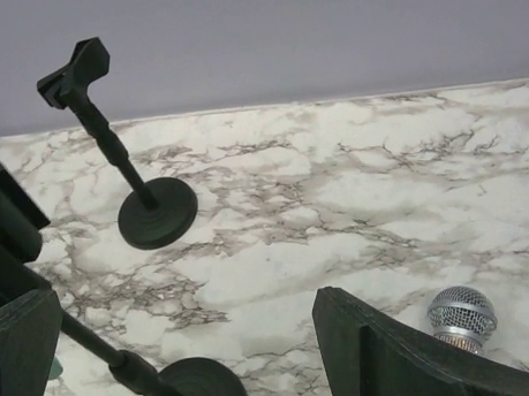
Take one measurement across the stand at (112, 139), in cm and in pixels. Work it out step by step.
Physical span ≈ 23.5 cm
Opposite edges: (66, 64), (174, 241)
Span in the image = √((174 − 66)² + (241 − 64)²) = 207 px
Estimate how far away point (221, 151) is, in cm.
62.8
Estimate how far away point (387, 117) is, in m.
0.56
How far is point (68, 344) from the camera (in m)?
0.53
